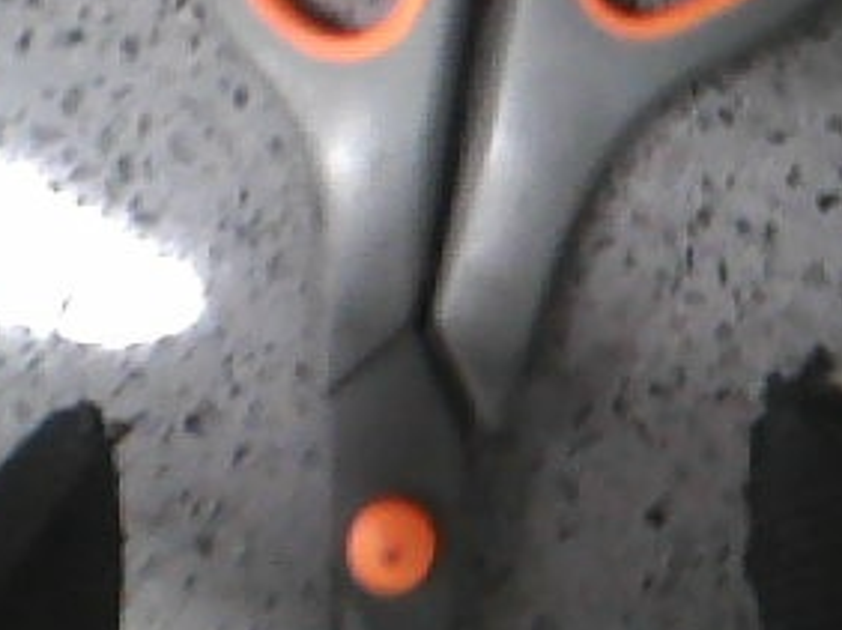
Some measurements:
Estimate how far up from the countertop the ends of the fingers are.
5.6 centimeters.
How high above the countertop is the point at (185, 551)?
0.0 centimeters.
